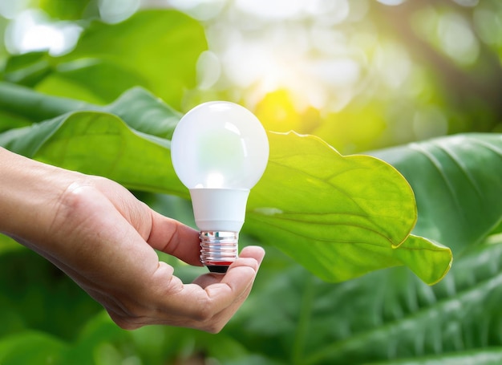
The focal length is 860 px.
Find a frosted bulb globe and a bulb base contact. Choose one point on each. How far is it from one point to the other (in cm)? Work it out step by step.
Frosted bulb globe: at (219, 172), depth ~ 55.6 cm
Bulb base contact: at (218, 249), depth ~ 55.2 cm
Difference in the image plane ~ 5.0 cm
Depth difference = 55.6 - 55.2 = 0.4 cm
Total distance = sqrt(difference in the image plane**2 + depth difference**2) = sqrt(5.0**2 + 0.4**2) = 5.0 cm
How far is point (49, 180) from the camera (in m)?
0.528
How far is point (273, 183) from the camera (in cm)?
62.2
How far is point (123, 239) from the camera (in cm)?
51.4
